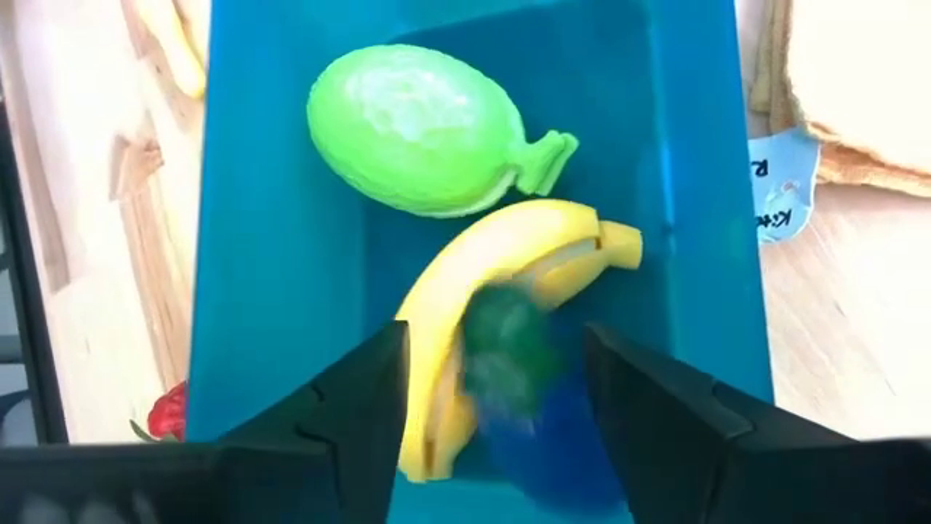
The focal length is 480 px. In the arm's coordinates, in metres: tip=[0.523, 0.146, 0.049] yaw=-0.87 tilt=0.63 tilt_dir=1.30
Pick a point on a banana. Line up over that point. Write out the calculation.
Banana: at (434, 309)
Spot straight below the gripper: (511, 340)
Gap right in the picture ≈ -0.017 m
Gap up in the picture ≈ 0.008 m
Picture right, in the arm's axes = (cos(yaw), sin(yaw)) = (cos(-0.87), sin(-0.87)) = (0.645, -0.764)
Picture up, in the arm's axes = (-sin(yaw), cos(yaw)) = (0.764, 0.645)
Move = gap right · picture right + gap up · picture up = -0.017 · (0.645, -0.764) + 0.008 · (0.764, 0.645) = (-0.005, 0.018) m
New position = tip + move = (0.523, 0.146) + (-0.005, 0.018) = (0.518, 0.164) m
Distance to move = √((-0.005)² + 0.018²) = 0.019 m
Lined up before moving (within 0.02 m)? 0.019 < 0.02, so yes
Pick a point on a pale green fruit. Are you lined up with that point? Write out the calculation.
Pale green fruit: at (415, 133)
Spot straight below the gripper: (511, 340)
Gap right in the picture ≈ -0.027 m
Gap up in the picture ≈ 0.055 m
Picture right, in the arm's axes = (cos(yaw), sin(yaw)) = (cos(-0.87), sin(-0.87)) = (0.645, -0.764)
Picture up, in the arm's axes = (-sin(yaw), cos(yaw)) = (0.764, 0.645)
Move = gap right · picture right + gap up · picture up = -0.027 · (0.645, -0.764) + 0.055 · (0.764, 0.645) = (0.025, 0.056) m
New position = tip + move = (0.523, 0.146) + (0.025, 0.056) = (0.548, 0.202) m
Distance to move = √(0.025² + 0.056²) = 0.061 m
Lined up (within 0.02 m)? 0.061 ≥ 0.02, so no
